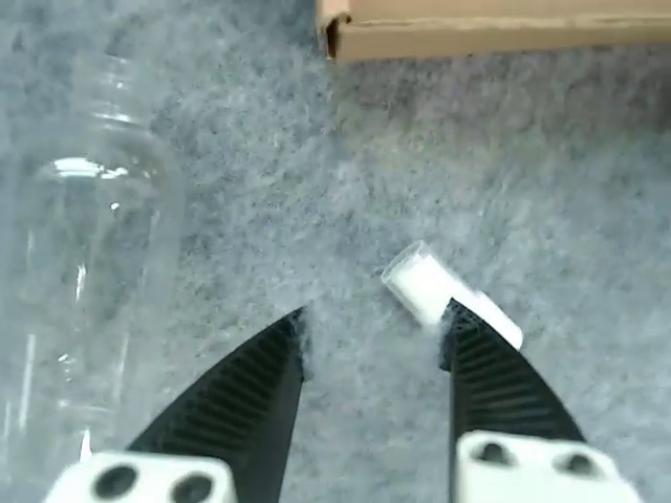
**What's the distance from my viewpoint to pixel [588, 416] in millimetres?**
161 mm

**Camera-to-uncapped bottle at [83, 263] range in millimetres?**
146 mm

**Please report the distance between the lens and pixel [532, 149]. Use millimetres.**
143 mm

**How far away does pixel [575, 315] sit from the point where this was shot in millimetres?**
154 mm

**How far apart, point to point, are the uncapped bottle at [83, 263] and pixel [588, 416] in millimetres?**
172 mm

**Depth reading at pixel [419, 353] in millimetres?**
155 mm

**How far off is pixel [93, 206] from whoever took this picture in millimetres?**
143 mm

